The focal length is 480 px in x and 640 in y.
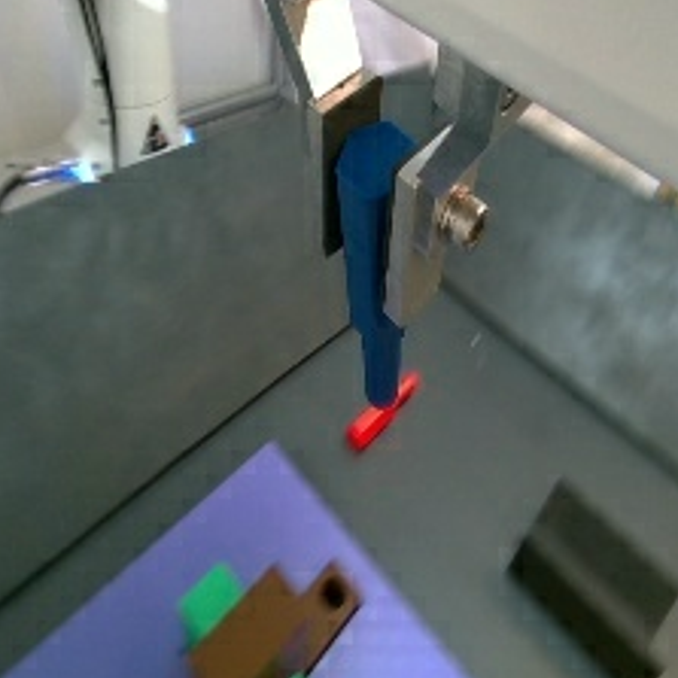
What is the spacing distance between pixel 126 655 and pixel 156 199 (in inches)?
11.71

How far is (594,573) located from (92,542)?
1.486 ft

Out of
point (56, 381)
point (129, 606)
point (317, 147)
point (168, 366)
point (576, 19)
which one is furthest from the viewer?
point (168, 366)

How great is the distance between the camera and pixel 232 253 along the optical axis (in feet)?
1.648

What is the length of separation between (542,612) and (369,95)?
1.336 ft

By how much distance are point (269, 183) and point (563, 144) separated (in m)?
0.406

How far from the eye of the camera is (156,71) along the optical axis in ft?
1.810

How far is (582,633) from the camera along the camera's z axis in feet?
1.291

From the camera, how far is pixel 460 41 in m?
0.076

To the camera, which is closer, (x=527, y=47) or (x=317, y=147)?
(x=527, y=47)

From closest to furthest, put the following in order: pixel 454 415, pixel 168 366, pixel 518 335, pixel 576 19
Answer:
pixel 576 19
pixel 168 366
pixel 454 415
pixel 518 335

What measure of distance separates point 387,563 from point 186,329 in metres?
0.253

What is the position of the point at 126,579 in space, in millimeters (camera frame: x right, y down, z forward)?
(-152, 129, 336)

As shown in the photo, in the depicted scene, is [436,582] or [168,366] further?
[168,366]

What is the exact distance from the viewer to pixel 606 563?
432 mm

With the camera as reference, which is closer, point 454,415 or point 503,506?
point 503,506

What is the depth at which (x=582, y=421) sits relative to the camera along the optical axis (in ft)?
1.840

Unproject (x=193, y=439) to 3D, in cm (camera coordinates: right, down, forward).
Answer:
(-14.2, 7.4, 46.4)

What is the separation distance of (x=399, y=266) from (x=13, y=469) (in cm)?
37.9

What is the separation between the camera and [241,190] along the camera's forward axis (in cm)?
51.3

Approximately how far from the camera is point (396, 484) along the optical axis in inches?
18.76

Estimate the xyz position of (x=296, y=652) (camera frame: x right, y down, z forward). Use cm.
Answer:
(-2.4, 13.5, 26.8)

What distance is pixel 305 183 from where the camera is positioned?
56.6cm
